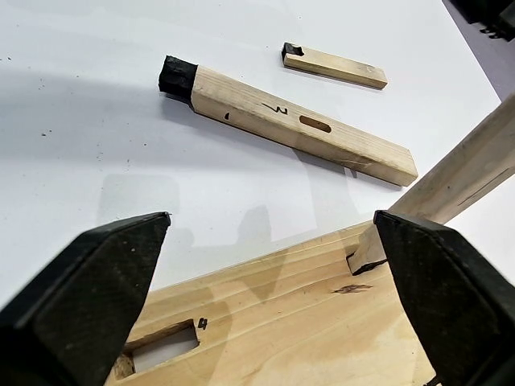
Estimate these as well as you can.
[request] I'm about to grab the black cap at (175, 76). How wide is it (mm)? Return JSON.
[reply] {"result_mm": 27}
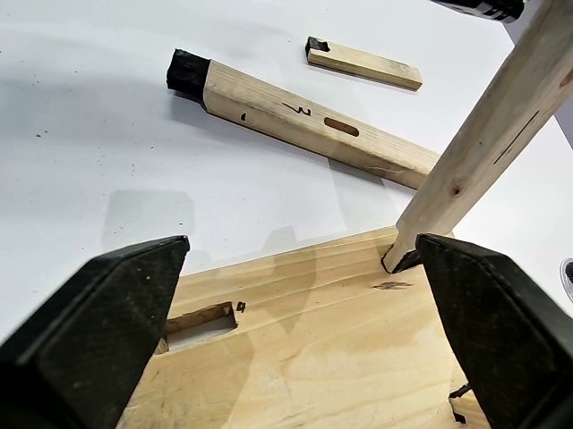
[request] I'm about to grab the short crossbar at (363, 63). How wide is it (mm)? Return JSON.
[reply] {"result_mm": 29}
